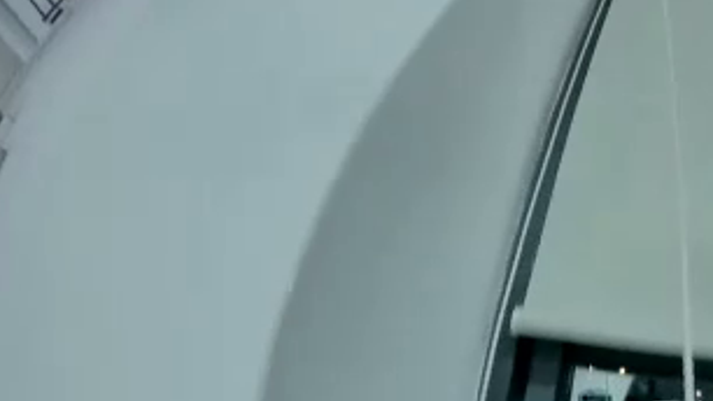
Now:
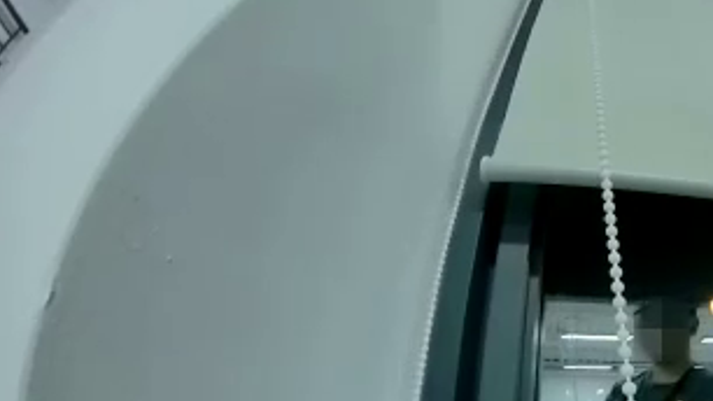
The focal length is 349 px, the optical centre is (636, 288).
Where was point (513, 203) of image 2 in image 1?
hidden
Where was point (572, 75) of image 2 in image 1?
[632, 87]
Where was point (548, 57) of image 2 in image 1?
[612, 67]
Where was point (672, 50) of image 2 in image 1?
out of view
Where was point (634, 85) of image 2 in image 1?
[688, 100]
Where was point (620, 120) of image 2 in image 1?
[673, 134]
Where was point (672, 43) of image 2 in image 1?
out of view
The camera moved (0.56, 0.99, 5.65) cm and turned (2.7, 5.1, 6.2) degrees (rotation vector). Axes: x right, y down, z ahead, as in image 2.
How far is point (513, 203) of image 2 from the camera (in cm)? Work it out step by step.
Same point in image 1: hidden, so can't triangulate
Depth by eye ≈ 34.6 cm
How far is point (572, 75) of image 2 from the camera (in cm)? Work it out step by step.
Same point in image 1: (632, 87)
Lens distortion: too large to triangulate
Depth by eye ≈ 34.8 cm
